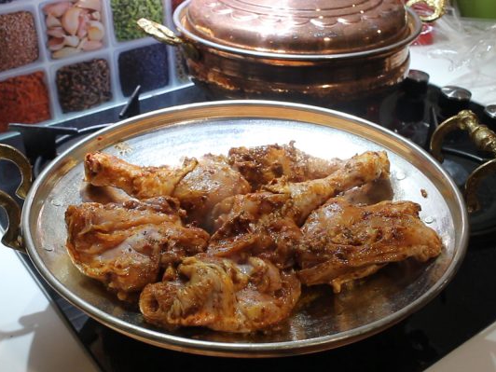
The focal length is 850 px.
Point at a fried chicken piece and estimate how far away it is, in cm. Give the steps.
Pixel: (283, 212)
Edge pixels: (207, 251), (386, 158)
Span in the image = sqrt((386 - 207)^2 + (251 - 158)^2) = 202 px
Physical span: about 13.6 cm
Depth = focal length * physical span / span in the image = 850 * 13.6 / 202 = 57.2 cm
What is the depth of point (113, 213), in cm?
55.9
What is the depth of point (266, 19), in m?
0.702
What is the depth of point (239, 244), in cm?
54.5
